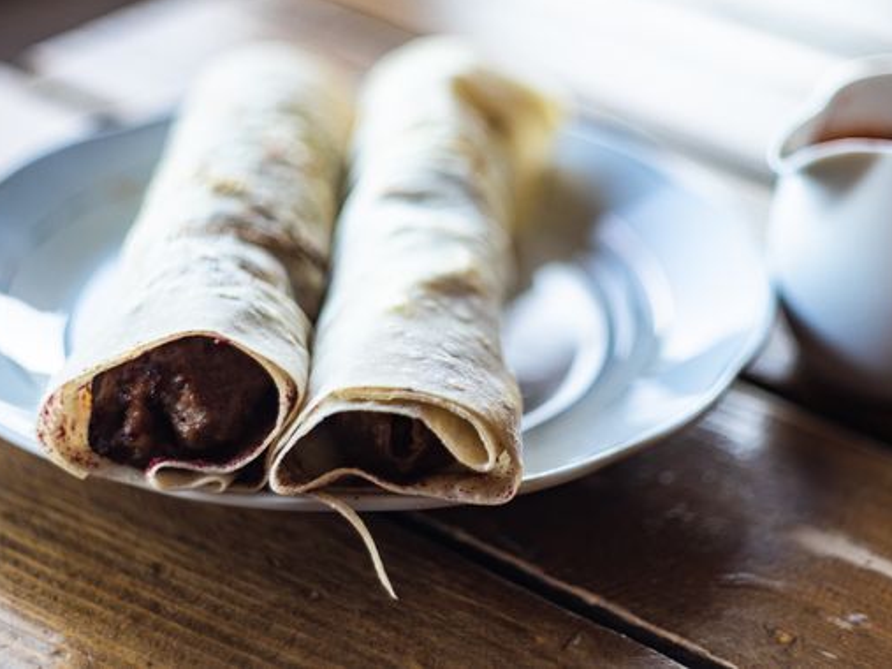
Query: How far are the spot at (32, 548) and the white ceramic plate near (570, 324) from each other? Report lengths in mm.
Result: 156mm.
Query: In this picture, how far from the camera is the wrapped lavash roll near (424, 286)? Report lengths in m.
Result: 0.553m.
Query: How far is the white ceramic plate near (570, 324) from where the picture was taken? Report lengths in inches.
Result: 24.0in.
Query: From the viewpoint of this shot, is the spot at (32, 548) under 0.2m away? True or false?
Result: False.
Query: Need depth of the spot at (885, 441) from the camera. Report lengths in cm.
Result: 57.8cm.
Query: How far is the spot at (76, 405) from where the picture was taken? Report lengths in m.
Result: 0.524m.
